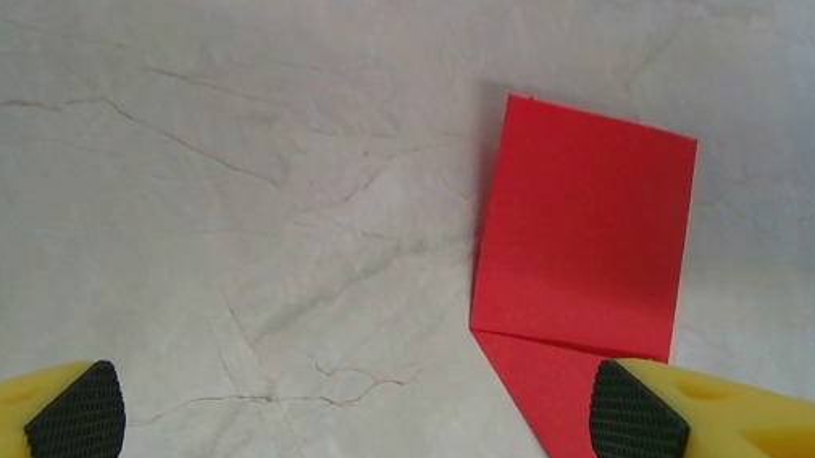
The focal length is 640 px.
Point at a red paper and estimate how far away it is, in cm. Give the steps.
Location: (586, 224)
Opposite edges: (548, 455), (605, 118)
Apparent span = √((605 − 548)² + (455 − 118)²) = 342 px
Real span ≈ 13.9 cm
Depth = focal length × real span ÷ apparent span = 640 × 13.9 ÷ 342 = 26.0 cm
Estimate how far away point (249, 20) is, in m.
0.215
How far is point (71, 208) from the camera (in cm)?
17.5
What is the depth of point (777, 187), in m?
0.396
